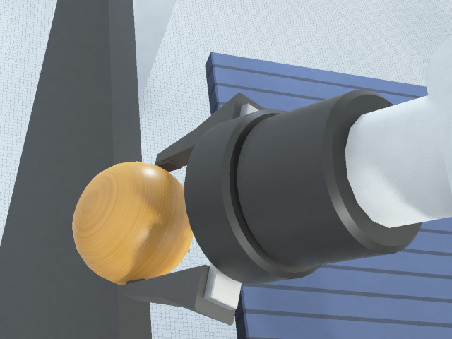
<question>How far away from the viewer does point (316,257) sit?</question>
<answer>Approx. 41.2 cm.</answer>
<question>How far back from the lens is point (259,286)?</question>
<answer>Approx. 94.9 cm.</answer>
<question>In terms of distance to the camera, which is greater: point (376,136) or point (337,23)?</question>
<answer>Point (337,23).</answer>
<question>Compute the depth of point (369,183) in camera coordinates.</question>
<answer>Approx. 37.9 cm.</answer>
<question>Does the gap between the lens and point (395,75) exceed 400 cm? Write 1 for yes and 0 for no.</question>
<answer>0</answer>
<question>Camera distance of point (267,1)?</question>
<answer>Approx. 249.0 cm.</answer>
